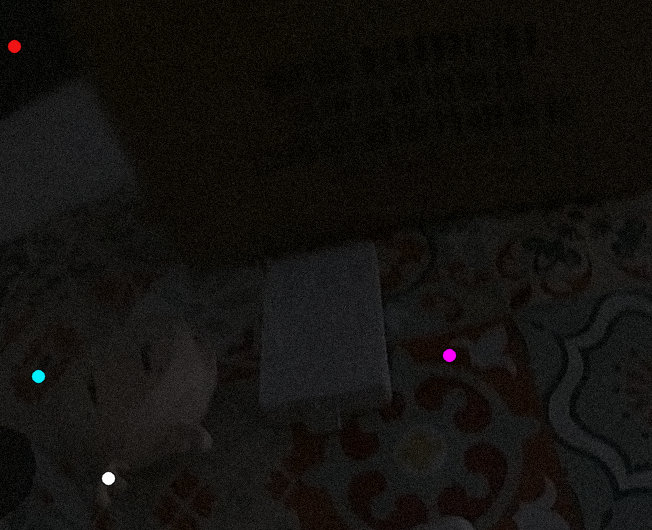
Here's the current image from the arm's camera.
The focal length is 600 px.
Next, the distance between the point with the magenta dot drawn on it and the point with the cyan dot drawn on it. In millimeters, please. 213 mm
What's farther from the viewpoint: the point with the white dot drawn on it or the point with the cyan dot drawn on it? The point with the cyan dot drawn on it
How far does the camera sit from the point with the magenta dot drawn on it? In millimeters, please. 226 mm
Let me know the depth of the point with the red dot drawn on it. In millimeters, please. 664 mm
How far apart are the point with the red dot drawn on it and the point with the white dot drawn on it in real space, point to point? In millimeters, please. 675 mm
